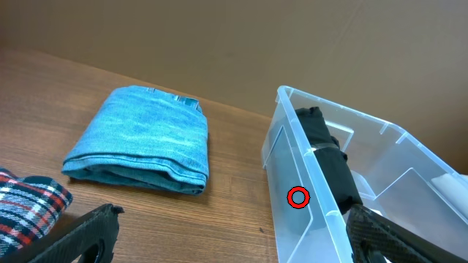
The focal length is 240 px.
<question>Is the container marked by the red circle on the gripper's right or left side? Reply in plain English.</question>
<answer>The container marked by the red circle is positioned to the gripper's right.</answer>
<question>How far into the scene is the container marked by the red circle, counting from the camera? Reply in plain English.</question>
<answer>The container marked by the red circle lies at roughly 25.4 centimetres from the camera.</answer>
